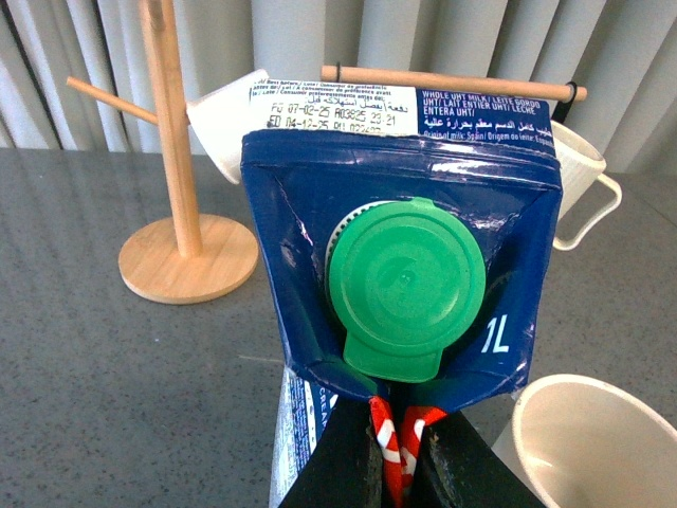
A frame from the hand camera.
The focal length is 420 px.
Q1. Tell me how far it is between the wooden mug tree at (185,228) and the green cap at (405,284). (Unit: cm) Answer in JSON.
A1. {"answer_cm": 33.6}

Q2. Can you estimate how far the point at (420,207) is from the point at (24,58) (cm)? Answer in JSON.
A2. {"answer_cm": 60.6}

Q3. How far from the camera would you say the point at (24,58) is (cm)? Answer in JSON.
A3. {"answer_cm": 49.1}

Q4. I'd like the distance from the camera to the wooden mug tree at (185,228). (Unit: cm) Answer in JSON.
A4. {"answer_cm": 37.6}

